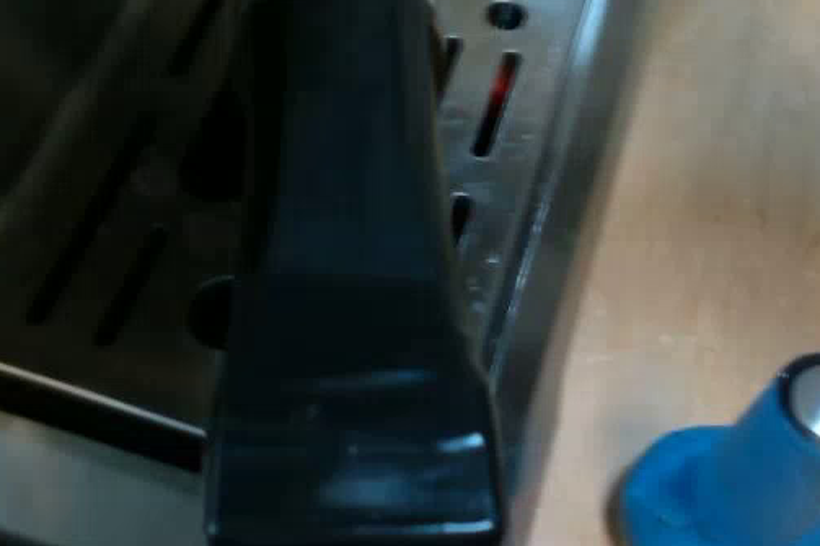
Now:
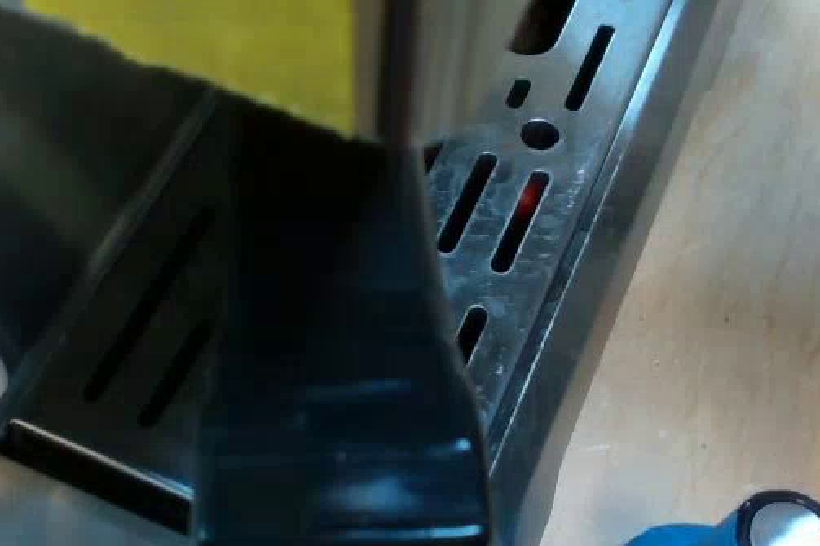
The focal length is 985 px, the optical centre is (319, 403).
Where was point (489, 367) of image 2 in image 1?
[482, 256]
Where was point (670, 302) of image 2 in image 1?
[657, 204]
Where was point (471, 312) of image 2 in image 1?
[458, 200]
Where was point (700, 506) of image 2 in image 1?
[714, 410]
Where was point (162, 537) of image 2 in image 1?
[133, 465]
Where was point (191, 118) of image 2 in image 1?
[128, 22]
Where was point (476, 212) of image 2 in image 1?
[448, 98]
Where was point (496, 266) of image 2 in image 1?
[477, 151]
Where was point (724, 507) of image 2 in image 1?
[740, 408]
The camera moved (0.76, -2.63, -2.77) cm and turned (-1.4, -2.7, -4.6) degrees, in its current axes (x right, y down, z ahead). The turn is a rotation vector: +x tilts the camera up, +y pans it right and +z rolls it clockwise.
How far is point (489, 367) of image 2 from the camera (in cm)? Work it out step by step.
Same point in image 1: (482, 256)
Lens distortion: small
Without the rotation = (482, 256) rotated by (1.4, 2.7, 4.6) degrees = (543, 245)
Disparity in y = 245 - 367 = -122 px
Pixels from centre = 245 - 403 = -158 px
Depth = (focal length × move down - pixels from centre × move ahead) / disparity = (985 × (-2.63) - (-158) × (-2.77)) / (-122) = (-2590.55 - 437.66) / (-122) = -3028.21 / (-122) = 24.8 cm
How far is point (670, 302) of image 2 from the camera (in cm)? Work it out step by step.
Same point in image 1: (657, 204)
Lens distortion: small
Without the rotation = (657, 204) rotated by (1.4, 2.7, 4.6) degrees = (728, 205)
Disparity in y = 205 - 302 = -97 px
Pixels from centre = 205 - 403 = -198 px
Depth = (focal length × move down - pixels from centre × move ahead) / disparity = (985 × (-2.63) - (-198) × (-2.77)) / (-97) = (-2590.55 - 548.46) / (-97) = -3139.01 / (-97) = 32.4 cm
